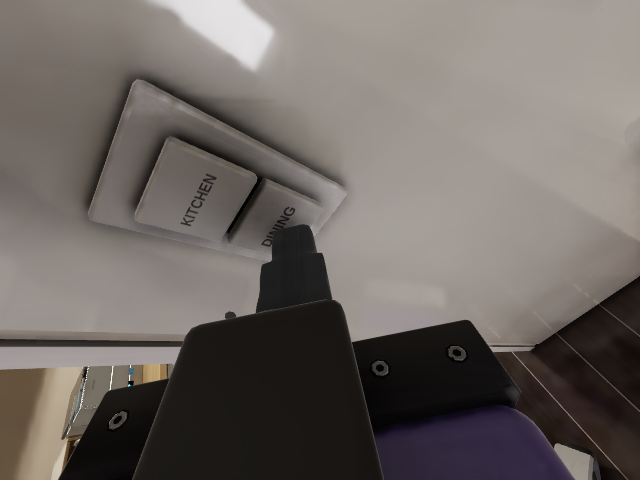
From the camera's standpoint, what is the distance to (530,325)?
0.716 metres

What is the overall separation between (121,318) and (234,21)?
0.610ft

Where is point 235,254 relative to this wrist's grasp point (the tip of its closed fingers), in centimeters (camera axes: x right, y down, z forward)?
(-4.3, 0.5, 3.2)

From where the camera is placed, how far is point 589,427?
2.779 feet

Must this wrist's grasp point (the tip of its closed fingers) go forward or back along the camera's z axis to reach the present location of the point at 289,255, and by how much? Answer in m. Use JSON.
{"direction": "back", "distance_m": 0.030}

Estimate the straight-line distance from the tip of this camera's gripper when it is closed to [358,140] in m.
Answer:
0.073

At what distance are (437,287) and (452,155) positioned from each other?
0.192m

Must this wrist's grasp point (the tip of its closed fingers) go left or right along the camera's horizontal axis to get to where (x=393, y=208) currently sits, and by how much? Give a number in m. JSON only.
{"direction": "right", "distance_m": 0.070}

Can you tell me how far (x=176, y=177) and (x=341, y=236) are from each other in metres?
0.125

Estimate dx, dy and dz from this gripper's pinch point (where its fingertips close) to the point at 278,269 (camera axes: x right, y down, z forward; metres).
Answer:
(-0.004, 0.008, -0.039)

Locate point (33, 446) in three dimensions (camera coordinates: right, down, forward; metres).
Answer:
(-1.248, 0.900, 1.238)

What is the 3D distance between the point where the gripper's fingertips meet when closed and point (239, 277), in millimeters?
70

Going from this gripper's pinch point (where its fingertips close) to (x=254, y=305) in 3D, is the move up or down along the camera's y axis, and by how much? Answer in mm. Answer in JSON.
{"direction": "down", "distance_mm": 50}

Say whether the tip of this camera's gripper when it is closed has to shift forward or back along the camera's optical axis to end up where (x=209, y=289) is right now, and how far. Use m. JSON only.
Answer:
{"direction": "forward", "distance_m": 0.044}

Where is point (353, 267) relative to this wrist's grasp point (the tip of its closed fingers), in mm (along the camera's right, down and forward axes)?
(43, 20, 94)

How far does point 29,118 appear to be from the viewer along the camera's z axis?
107 mm

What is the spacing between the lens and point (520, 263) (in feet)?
1.319

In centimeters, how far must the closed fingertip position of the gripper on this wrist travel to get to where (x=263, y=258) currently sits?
4.1

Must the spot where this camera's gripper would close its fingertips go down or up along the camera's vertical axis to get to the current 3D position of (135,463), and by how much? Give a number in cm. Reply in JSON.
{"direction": "down", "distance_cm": 4.0}

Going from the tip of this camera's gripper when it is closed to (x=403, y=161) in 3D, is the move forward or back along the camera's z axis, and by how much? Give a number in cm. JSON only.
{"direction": "forward", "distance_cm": 3.4}
